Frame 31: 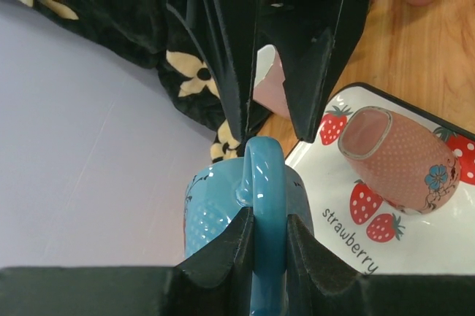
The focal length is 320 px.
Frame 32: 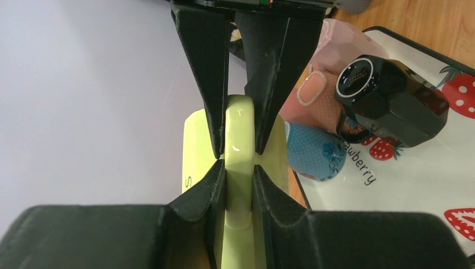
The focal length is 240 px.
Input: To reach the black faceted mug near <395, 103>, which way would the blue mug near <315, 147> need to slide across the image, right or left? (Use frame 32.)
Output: Right
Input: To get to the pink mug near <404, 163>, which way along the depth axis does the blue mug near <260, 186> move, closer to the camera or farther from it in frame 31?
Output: Farther
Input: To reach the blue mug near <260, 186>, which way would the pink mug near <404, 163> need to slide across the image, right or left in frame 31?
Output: Left
